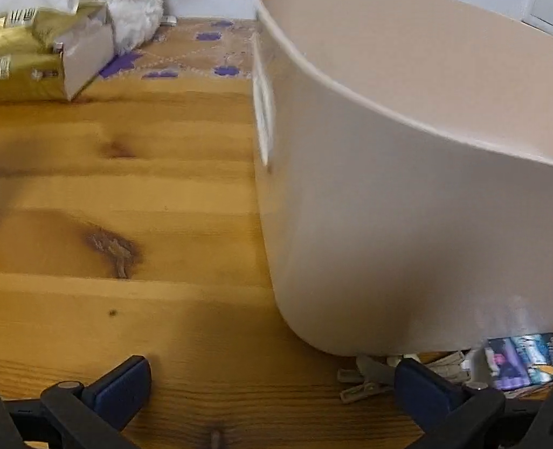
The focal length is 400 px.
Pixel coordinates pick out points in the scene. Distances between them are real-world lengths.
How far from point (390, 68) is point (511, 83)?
0.109 meters

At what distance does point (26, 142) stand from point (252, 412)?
24.8cm

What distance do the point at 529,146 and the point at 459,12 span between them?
146 mm

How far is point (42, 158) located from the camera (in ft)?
0.788

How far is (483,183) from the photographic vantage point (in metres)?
0.080

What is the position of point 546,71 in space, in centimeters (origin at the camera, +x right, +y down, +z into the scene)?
(22.0, -13.3, 25.9)

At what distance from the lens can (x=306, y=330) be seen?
148 millimetres

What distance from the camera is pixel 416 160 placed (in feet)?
0.260

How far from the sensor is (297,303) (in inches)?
5.60

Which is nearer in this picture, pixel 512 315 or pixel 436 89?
pixel 512 315

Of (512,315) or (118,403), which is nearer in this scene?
(118,403)

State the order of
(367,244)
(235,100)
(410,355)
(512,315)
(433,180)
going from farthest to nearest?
(235,100) → (410,355) → (512,315) → (367,244) → (433,180)

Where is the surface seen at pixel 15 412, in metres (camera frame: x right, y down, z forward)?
(-0.066, 0.045, 0.076)

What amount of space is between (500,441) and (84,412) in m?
0.103

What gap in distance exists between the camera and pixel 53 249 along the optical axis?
7.41 inches

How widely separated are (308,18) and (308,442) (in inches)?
9.09

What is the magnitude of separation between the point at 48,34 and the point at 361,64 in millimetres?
248

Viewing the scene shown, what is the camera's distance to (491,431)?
0.256 feet

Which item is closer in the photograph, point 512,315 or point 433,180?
point 433,180

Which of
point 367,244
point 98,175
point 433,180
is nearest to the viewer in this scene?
point 433,180

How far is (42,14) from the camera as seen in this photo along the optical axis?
0.892 ft

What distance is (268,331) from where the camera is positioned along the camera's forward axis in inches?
6.71

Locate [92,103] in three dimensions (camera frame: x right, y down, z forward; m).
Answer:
(-0.149, -0.103, 0.296)
